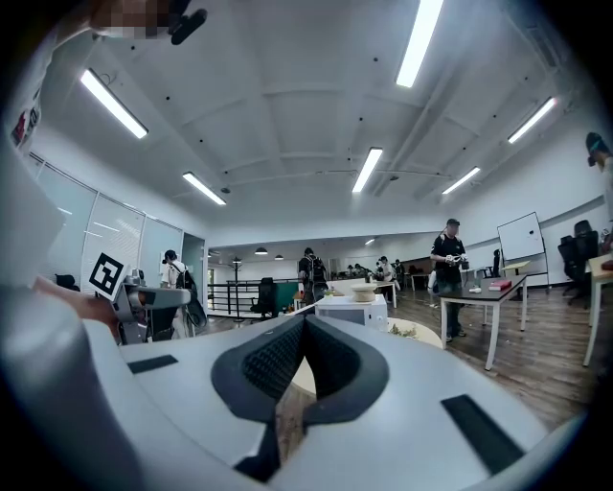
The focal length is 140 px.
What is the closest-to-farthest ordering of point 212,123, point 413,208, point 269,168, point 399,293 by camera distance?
point 212,123 → point 269,168 → point 413,208 → point 399,293

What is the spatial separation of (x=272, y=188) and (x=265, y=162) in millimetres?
1052

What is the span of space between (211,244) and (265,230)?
1.87m

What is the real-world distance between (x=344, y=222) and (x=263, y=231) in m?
2.36

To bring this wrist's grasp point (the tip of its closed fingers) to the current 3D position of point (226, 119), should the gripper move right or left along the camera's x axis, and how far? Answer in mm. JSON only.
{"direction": "left", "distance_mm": 1434}

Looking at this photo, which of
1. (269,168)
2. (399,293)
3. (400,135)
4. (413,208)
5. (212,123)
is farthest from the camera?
(399,293)

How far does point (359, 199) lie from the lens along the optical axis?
166.93 inches

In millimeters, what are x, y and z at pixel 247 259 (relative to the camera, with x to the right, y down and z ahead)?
(-2197, 622, 5291)

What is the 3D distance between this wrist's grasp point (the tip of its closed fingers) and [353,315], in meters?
0.87

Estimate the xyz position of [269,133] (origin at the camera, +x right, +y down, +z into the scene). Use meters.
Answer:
(-0.708, -2.183, 2.445)

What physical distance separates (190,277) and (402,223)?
5476 mm

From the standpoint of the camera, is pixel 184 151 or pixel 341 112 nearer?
pixel 341 112

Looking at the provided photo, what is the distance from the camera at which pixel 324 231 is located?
13.325 feet

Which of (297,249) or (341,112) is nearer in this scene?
(341,112)

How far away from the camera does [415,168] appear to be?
300.4cm

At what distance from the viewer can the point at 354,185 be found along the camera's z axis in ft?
9.07

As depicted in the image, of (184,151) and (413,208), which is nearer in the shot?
(184,151)

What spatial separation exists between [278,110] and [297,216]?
8.793 ft

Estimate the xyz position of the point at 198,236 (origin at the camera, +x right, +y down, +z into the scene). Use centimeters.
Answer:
(-320.6, -20.3, 379.2)

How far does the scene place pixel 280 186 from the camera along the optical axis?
4158mm

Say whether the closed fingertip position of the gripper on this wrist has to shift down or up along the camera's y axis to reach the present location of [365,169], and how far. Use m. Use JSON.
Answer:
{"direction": "up", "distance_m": 1.337}

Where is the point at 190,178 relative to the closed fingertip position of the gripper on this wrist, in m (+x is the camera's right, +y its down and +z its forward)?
(-2.072, -1.216, 1.978)

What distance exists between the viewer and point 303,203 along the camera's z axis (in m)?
4.25

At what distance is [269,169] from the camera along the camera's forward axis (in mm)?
3443

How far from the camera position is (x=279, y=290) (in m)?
3.74

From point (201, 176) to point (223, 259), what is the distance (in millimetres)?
3249

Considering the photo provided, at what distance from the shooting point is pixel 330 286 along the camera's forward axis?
3705 mm
